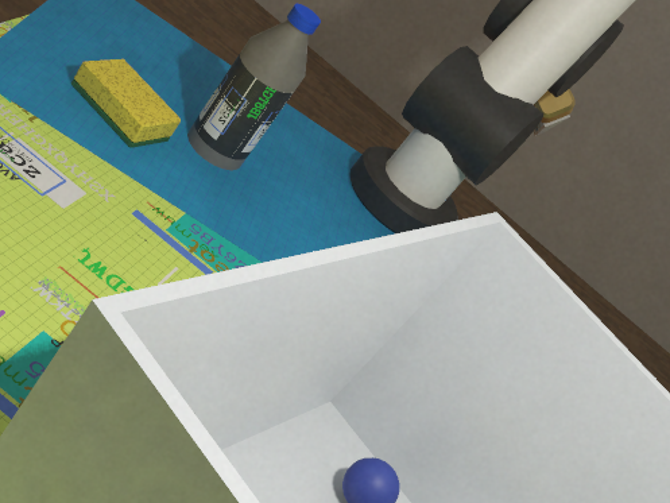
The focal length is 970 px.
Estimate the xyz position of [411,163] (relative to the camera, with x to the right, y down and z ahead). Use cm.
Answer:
(8.7, -9.9, 110.8)

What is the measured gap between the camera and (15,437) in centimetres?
42.7

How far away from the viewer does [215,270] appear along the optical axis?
2.796ft

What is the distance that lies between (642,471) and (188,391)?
1.088 ft

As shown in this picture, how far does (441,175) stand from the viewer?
43.42 inches

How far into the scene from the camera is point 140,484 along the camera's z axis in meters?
0.385

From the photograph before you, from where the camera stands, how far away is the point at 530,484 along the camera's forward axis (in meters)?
0.722

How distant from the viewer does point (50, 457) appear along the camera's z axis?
1.361 ft

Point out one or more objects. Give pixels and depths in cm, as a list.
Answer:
- sponge (126, 101): 90.7 cm
- ball (371, 486): 70.9 cm
- bottle (254, 91): 93.6 cm

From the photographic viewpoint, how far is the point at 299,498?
706 mm

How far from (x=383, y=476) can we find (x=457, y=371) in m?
0.098

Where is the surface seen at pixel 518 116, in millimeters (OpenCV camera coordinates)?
(195, -144, 1051)

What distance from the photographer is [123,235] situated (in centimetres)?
80.8
